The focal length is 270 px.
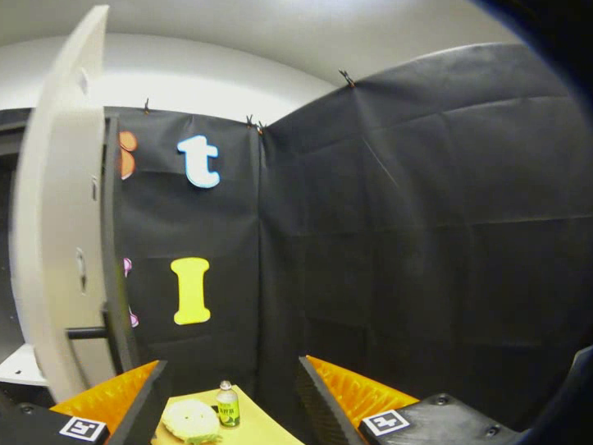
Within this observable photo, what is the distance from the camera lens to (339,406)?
8.3 centimetres

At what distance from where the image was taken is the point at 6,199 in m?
0.414

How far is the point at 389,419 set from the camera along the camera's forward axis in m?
0.064

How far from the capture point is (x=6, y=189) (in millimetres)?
411

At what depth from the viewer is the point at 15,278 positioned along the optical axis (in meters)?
0.411

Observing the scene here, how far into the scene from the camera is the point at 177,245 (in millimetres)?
862

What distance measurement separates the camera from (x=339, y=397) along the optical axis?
0.302ft
